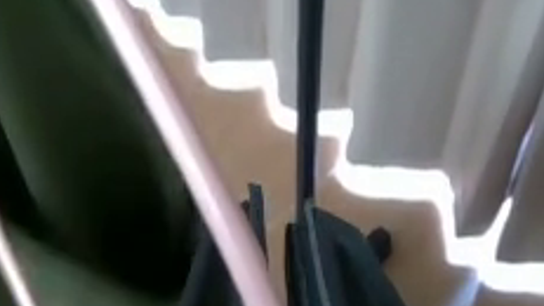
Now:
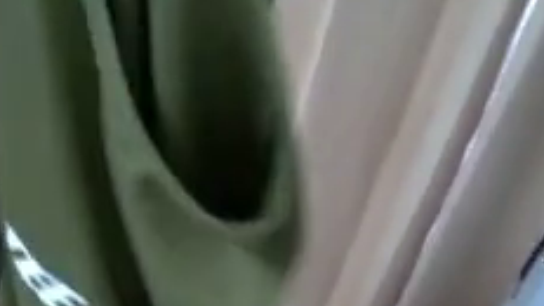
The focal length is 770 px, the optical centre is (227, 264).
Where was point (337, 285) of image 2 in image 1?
[455, 116]
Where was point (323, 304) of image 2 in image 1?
[442, 138]
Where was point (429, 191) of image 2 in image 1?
out of view
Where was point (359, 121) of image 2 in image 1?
out of view
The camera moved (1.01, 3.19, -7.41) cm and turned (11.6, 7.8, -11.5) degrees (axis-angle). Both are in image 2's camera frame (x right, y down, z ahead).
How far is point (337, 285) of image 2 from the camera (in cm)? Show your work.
Same point in image 1: (455, 116)
Lens distortion: small
Without the rotation = (455, 116) rotated by (-11.6, -7.8, 11.5) degrees = (351, 311)
Disparity in y = 311 - 285 = 26 px
Pixels from centre = 311 - 264 = 47 px
Depth = (focal length * move down - pixels from centre * move ahead) / disparity = (770 * 3.19 - 47 * (-7.41)) / 26 = (2456.3 - (-348.27)) / 26 = 2804.57 / 26 = 107.9 cm
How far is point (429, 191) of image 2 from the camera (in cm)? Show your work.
Same point in image 1: out of view, so can't triangulate
Depth by eye ≈ 87.6 cm
